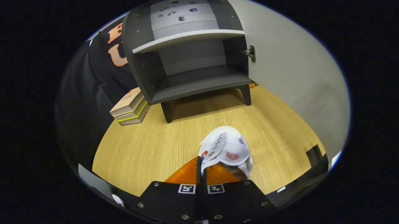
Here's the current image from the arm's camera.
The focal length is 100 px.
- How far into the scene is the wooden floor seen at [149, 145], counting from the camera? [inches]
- The wooden floor seen at [149, 145] sits about 11.7 in away.
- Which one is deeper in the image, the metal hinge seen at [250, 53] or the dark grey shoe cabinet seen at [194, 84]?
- The dark grey shoe cabinet.
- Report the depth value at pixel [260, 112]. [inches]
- It's roughly 12.9 in from the lens.
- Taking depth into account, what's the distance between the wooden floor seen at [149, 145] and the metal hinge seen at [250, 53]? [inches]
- 18.1 in or so.
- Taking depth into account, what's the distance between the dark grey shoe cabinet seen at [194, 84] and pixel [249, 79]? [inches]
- Roughly 7.4 in in a straight line.
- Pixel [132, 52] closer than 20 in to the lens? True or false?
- true
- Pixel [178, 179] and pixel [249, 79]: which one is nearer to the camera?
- Looks like pixel [178, 179].
